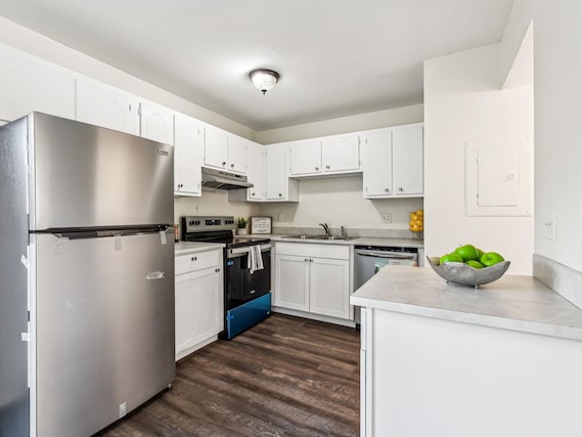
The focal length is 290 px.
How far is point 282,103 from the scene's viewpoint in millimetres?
3383

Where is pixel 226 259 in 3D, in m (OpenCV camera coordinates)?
(-0.63, 0.40, 2.85)

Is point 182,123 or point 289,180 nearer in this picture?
point 182,123

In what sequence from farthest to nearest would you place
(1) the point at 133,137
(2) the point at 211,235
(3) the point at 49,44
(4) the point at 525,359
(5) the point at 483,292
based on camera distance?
(2) the point at 211,235
(3) the point at 49,44
(1) the point at 133,137
(5) the point at 483,292
(4) the point at 525,359

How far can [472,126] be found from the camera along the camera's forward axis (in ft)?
7.53

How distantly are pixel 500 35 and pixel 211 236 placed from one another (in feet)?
10.5

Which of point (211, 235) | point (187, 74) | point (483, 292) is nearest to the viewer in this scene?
point (483, 292)

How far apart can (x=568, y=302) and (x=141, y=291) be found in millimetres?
2015

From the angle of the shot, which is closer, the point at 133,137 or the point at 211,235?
the point at 133,137

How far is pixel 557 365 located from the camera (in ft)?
2.48

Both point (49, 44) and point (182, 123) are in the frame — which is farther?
point (182, 123)

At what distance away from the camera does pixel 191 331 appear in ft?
8.15

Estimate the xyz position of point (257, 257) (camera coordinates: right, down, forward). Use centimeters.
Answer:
(-37, 43, 319)

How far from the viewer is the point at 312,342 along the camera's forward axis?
2.77 meters

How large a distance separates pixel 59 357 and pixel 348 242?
2.47 metres

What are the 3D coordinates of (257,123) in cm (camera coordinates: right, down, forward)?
(-47, -134, 409)

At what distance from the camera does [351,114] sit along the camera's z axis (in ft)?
12.2

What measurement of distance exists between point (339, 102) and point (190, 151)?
1747mm

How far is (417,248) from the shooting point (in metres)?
2.79

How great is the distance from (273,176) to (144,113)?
1.81 meters

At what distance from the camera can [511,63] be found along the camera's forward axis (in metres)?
1.85

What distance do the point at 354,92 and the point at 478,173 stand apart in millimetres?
1490

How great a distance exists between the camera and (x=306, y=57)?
2.40 meters
